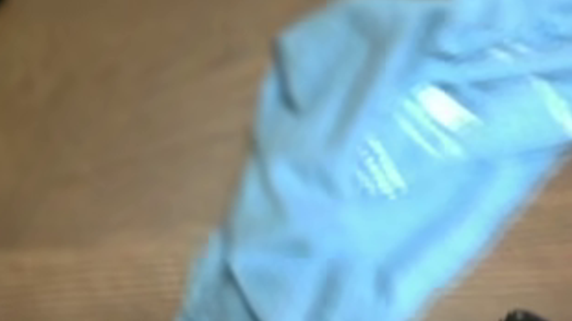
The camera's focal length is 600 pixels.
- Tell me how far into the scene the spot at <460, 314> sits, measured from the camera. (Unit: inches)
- 14.9 in.
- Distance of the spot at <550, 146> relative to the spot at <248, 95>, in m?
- 0.197 m.
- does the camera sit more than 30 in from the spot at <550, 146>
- No.
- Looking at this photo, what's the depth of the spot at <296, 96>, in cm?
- 40.5 cm.
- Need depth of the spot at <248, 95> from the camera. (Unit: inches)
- 16.0 in.
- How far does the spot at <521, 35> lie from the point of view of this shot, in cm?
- 42.0 cm.
